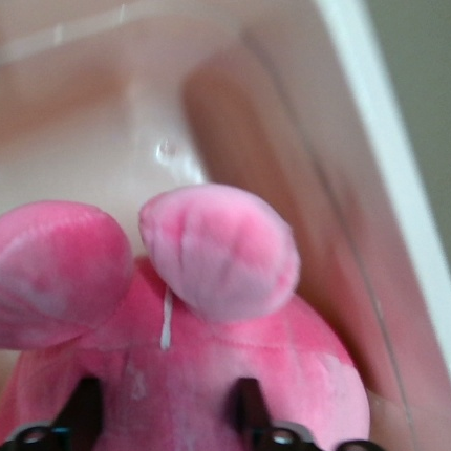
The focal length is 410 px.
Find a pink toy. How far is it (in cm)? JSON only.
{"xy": [201, 315], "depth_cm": 15.7}
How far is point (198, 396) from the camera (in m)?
0.153
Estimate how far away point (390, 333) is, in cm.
17.4
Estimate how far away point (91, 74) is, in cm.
23.2
